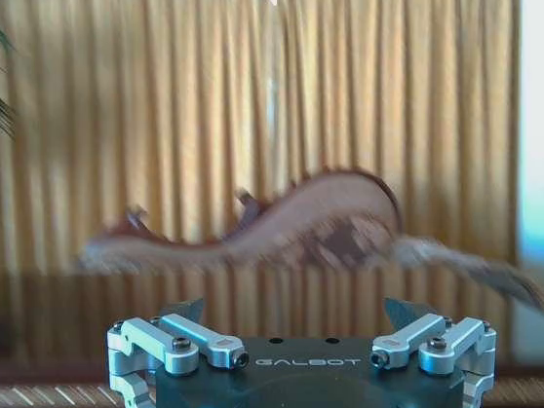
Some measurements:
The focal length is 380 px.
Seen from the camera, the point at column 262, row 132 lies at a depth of 2.51m.
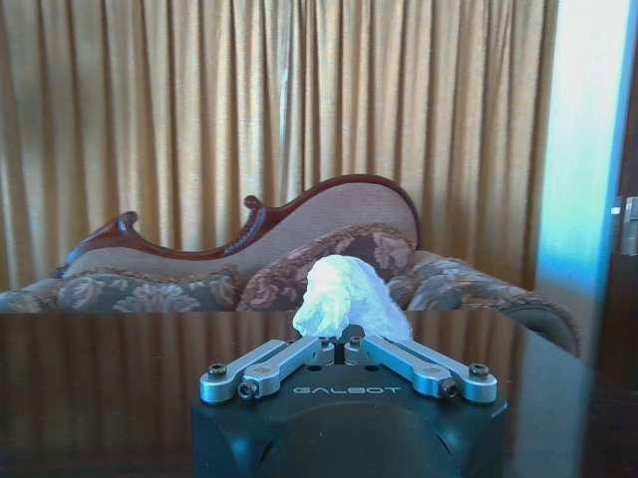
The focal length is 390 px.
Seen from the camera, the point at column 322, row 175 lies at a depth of 2.39m.
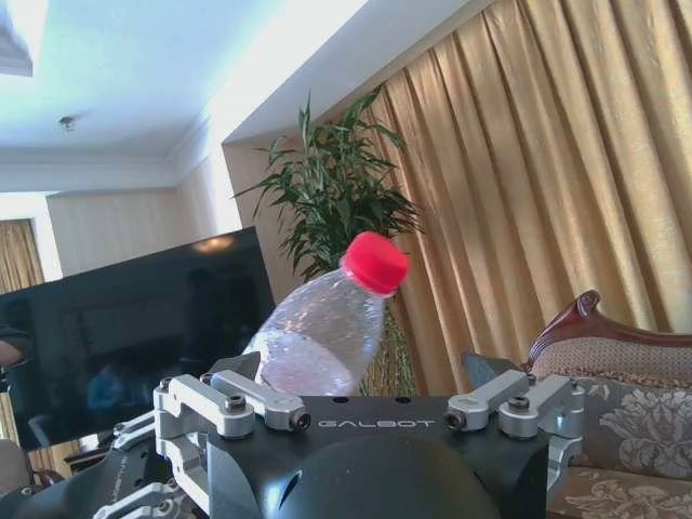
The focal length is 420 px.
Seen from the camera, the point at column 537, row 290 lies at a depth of 2.23m.
